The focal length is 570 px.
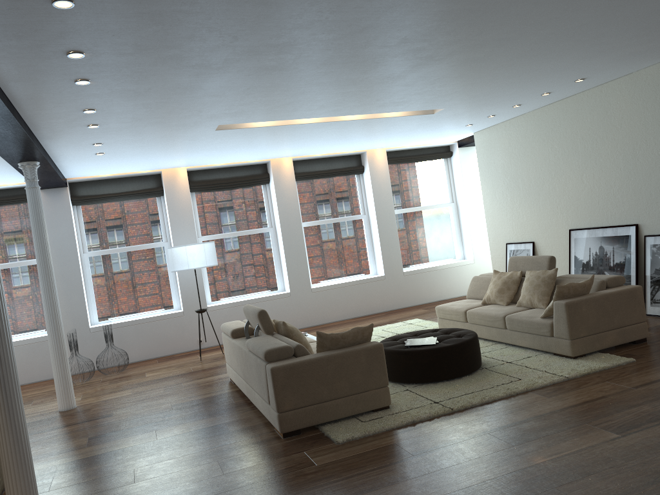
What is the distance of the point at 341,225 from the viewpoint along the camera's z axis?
10.7 m

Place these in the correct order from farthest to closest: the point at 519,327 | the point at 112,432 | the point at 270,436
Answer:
the point at 519,327 → the point at 112,432 → the point at 270,436

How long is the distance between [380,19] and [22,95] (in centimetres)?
283

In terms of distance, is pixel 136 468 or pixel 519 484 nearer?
pixel 519 484

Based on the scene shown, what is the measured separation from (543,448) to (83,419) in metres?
4.69

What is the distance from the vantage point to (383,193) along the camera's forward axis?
10.7 metres

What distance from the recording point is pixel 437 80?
19.6 feet

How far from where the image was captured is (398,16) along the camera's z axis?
397 cm

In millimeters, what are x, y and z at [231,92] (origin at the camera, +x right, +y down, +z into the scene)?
(-912, -1429, 5269)

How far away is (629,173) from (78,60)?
646cm

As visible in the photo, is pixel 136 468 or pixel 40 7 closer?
pixel 40 7

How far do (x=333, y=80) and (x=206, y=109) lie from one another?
1.34 m

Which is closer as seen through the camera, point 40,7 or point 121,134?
point 40,7

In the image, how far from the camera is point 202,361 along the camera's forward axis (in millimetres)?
8399

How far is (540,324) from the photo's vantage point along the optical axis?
5914 mm

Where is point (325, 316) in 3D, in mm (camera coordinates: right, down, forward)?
(-86, 1228, 10223)

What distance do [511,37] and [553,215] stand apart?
4.41m

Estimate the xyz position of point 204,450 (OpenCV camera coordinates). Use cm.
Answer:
(-100, 163, 458)

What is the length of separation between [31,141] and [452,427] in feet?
15.4

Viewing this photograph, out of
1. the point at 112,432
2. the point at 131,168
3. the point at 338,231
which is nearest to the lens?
the point at 112,432

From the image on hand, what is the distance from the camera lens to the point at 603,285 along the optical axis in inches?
234

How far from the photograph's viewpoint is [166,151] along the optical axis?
302 inches

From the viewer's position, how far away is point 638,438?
3.63m
